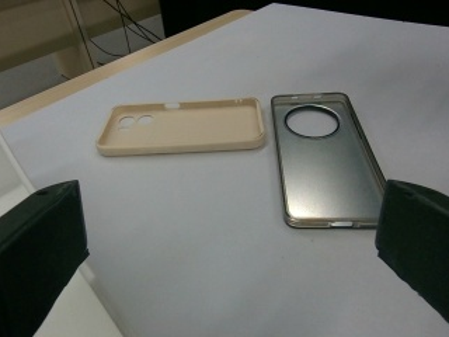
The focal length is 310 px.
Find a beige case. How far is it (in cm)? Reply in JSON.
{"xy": [206, 125], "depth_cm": 32.4}
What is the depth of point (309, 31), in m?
0.494
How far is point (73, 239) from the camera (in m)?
0.082
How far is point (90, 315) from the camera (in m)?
0.185
